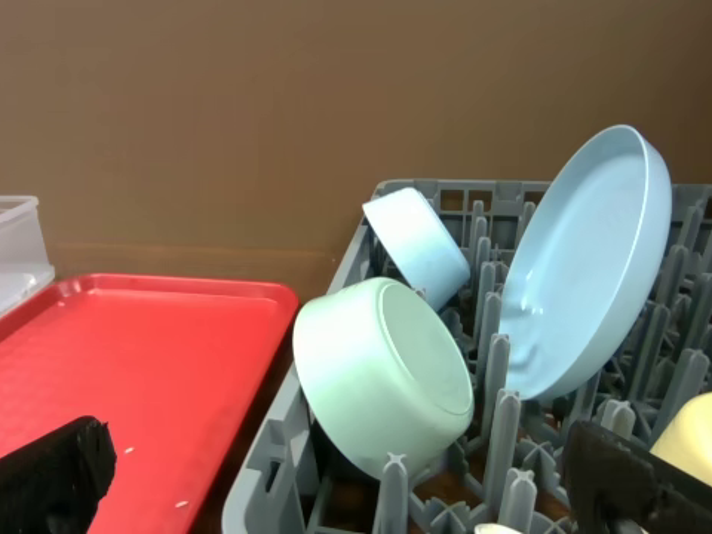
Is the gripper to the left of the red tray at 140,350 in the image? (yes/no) No.
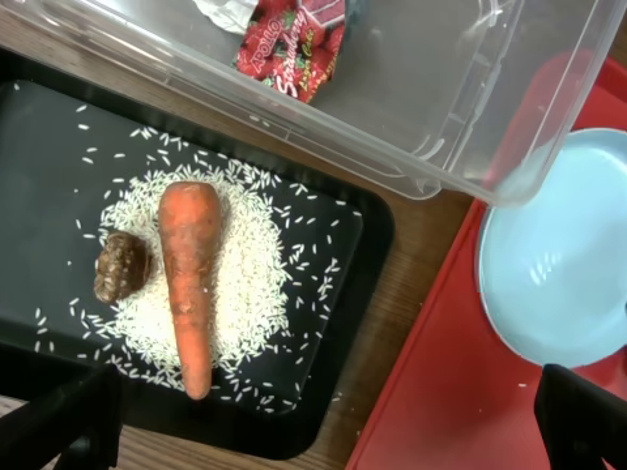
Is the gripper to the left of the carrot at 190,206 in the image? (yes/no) No.
